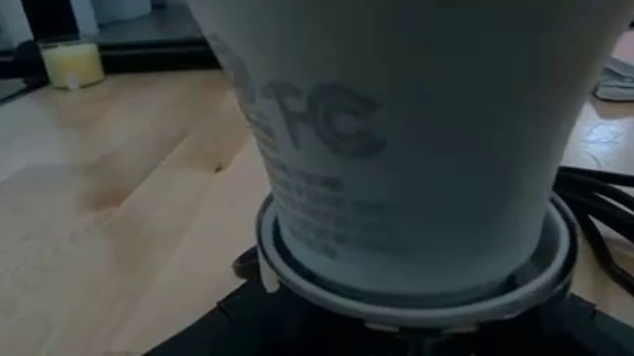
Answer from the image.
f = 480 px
Question: For point column 72, row 278 and point column 315, row 200, how much farther from the camera is the first? Round it.
Answer: 13 centimetres

Question: dist point column 556, row 287 to point column 28, row 309? Round it.
Answer: 18 centimetres

Question: What's the camera's distance to point column 556, row 287? Round it.
Answer: 7 centimetres

Question: Which object lies further away from the lens, point column 28, row 309 or point column 24, row 164?
Answer: point column 24, row 164

